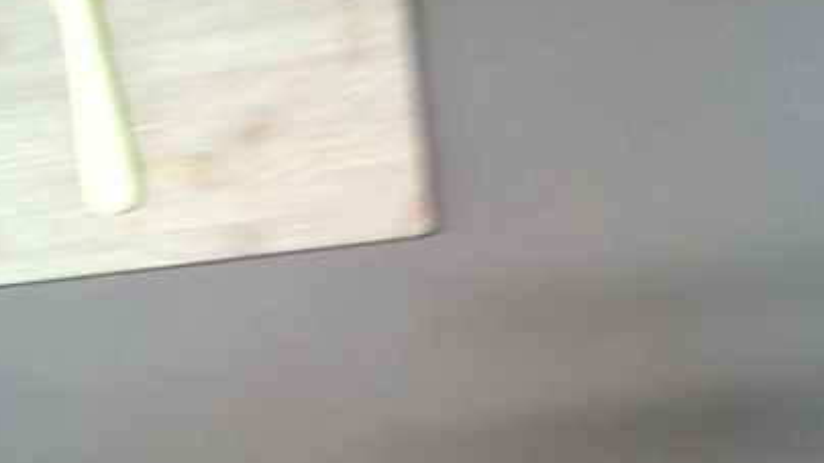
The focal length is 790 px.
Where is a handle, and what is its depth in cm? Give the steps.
Pixel: (103, 129)
Opposite edges: (71, 108), (122, 101)
Apparent span = sqrt((122 - 71)**2 + (108 - 101)**2) = 51 px
Actual span ~ 2.7 cm
Depth = focal length * actual span / apparent span = 790 * 2.7 / 51 = 41.8 cm
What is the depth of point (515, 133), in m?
0.405
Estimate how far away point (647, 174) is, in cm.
40.4
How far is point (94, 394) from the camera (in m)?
0.445
